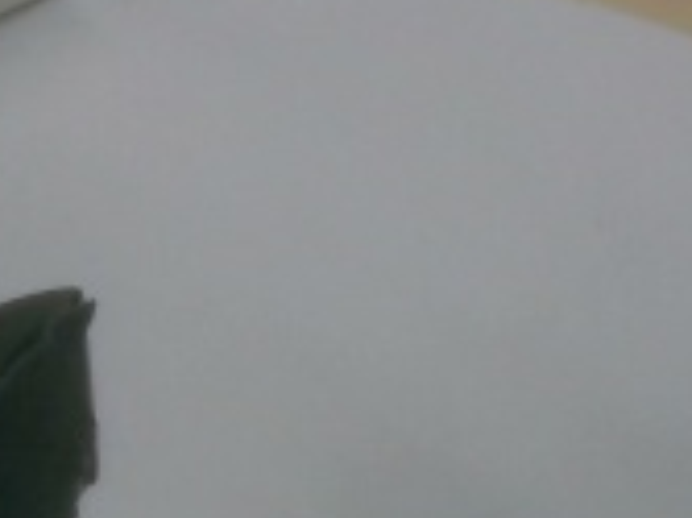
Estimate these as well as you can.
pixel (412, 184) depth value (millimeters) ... 314
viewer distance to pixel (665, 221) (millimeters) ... 294
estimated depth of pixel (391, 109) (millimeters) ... 346
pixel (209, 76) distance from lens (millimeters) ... 369
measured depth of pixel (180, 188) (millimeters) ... 318
